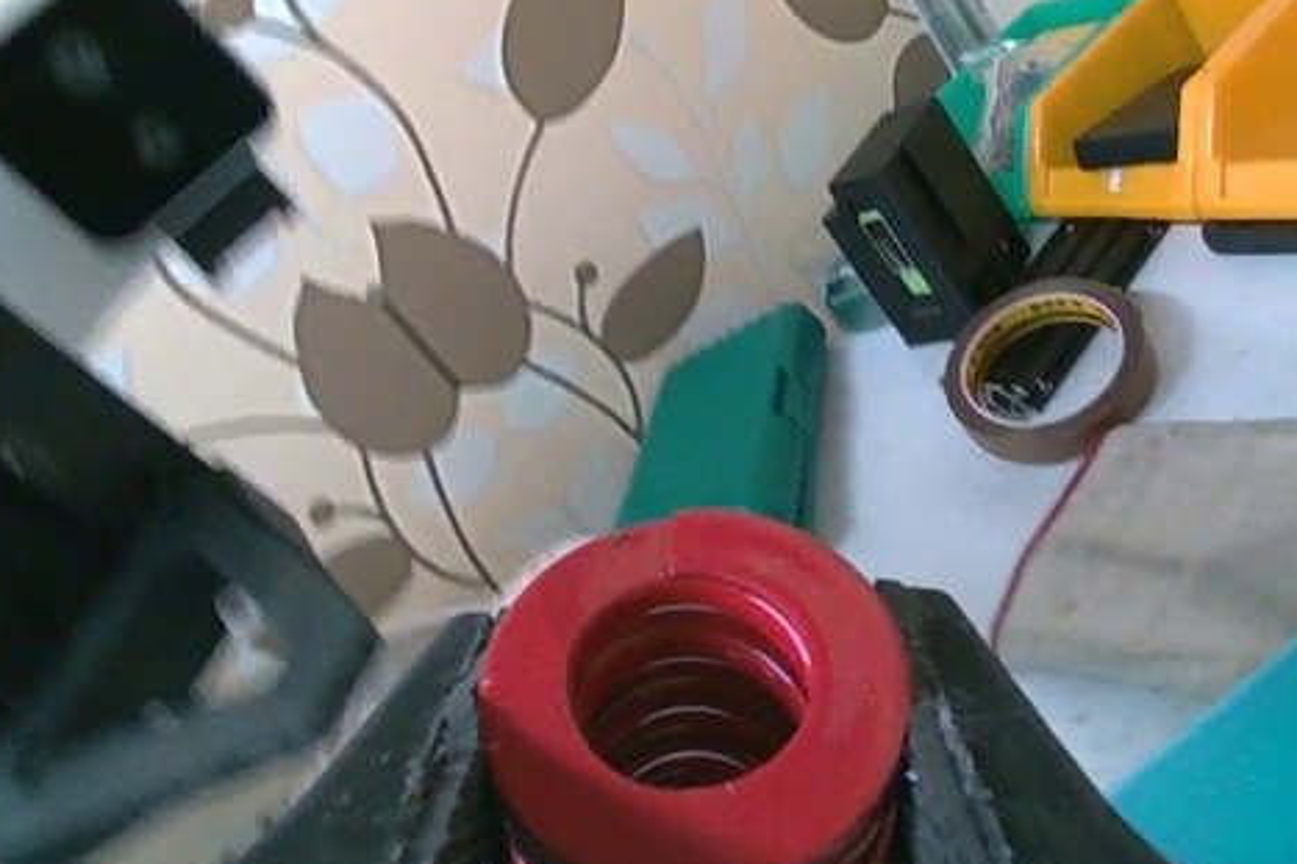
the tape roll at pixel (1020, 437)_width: 9.7 centimetres
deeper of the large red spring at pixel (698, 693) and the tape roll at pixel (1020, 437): The tape roll
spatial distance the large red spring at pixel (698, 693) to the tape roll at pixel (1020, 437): 44.3 centimetres
